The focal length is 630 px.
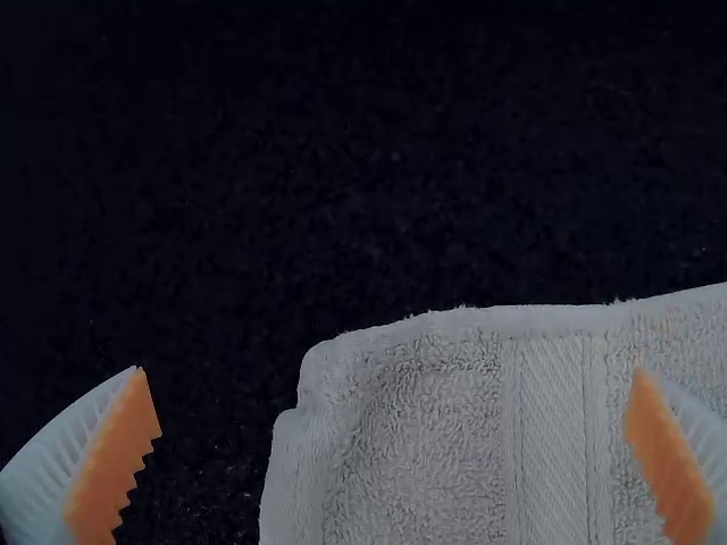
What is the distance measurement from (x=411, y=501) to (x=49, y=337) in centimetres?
11.7

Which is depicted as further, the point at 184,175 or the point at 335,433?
the point at 184,175

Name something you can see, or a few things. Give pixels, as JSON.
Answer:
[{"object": "smooth woven band", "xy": [552, 444]}]

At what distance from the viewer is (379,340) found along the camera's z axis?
142 mm

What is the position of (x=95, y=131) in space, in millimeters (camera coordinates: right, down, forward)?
(-100, -51, 180)

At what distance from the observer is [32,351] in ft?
0.533

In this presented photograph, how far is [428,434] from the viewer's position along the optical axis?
145 mm

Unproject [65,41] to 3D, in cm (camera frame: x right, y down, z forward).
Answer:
(-13.1, -9.6, 19.5)

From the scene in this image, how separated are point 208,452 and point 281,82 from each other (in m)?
0.107

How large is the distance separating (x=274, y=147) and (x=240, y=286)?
4.1 cm

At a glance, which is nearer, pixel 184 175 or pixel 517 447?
pixel 517 447

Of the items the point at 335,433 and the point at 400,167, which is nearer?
the point at 335,433

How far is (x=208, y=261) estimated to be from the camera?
0.533 feet

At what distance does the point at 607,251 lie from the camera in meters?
0.151

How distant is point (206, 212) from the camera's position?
16.7 cm

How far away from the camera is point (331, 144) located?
167 mm

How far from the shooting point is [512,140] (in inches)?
6.38

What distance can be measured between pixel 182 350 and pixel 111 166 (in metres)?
0.066
